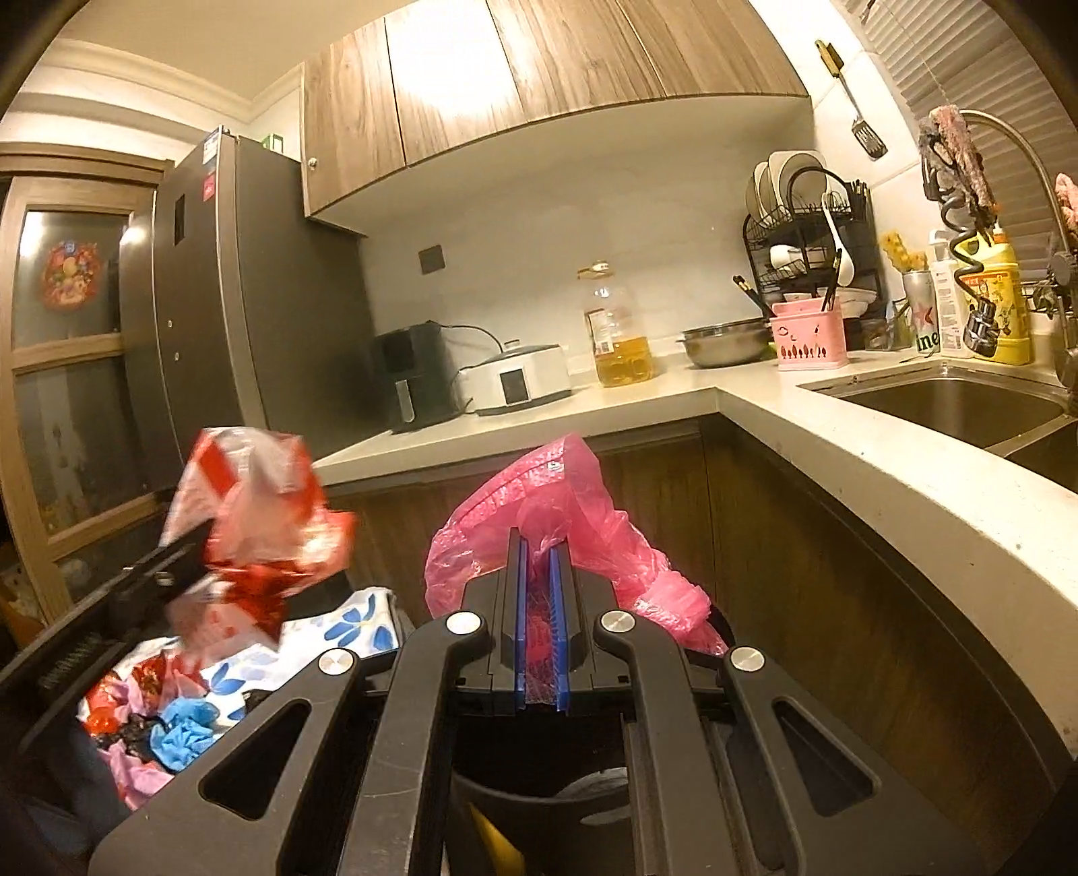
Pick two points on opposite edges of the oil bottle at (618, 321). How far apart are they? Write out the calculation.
Physical size ≈ 13.9 cm
Endpoints: (587, 329), (637, 317)
Size in pixels = √((637 − 587)² + (329 − 317)²) = 51 px
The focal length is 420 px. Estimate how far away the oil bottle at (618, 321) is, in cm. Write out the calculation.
Depth = focal length × physical size / size in pixels = 420 × 13.9 / 51 = 114.5 cm
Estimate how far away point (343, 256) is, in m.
1.22
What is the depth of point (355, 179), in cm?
94.1
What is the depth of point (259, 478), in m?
0.15
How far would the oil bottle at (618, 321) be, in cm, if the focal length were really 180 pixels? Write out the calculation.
Depth = focal length × physical size / size in pixels = 180 × 13.9 / 51 = 49.1 cm
